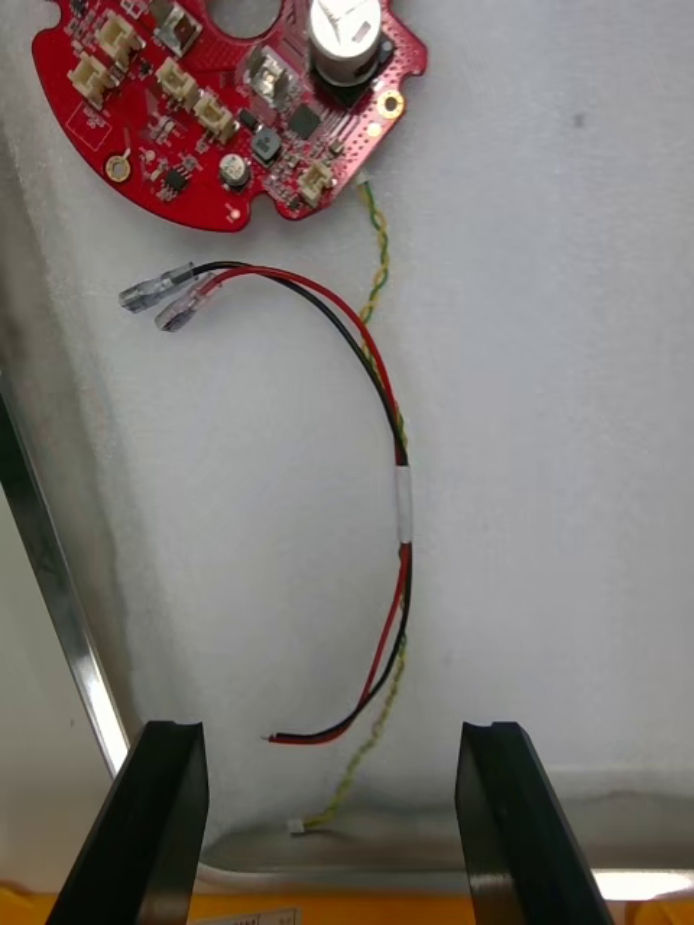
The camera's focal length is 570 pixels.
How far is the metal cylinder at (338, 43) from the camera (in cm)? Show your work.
Real span ≈ 1.4 cm
Edges: (311, 43), (379, 43)
Span in the image = 379 - 311 = 68 px
Depth = focal length * real span / span in the image = 570 * 1.4 / 68 = 11.7 cm
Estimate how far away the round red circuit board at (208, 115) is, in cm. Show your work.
Real span ≈ 8.5 cm
Edges: (55, 115), (401, 115)
Span in the image = 401 - 55 = 346 px
Depth = focal length * real span / span in the image = 570 * 8.5 / 346 = 14.0 cm
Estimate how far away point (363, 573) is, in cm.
18.0
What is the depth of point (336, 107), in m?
0.137
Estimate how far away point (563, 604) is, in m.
0.175
